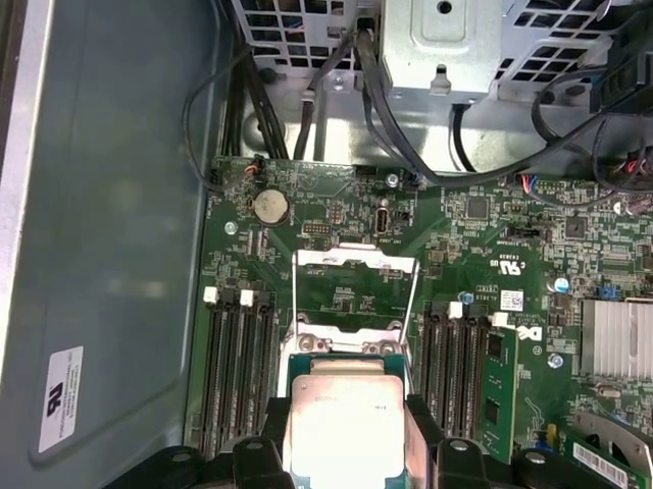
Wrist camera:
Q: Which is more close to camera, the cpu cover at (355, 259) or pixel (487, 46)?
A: Pixel (487, 46).
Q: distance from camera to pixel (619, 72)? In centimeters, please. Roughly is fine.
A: 18 cm.
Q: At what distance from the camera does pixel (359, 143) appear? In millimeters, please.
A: 260 mm.
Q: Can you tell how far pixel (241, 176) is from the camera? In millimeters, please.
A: 226 mm.
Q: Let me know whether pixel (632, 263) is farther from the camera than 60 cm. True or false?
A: False.
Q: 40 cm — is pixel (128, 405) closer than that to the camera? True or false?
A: True.
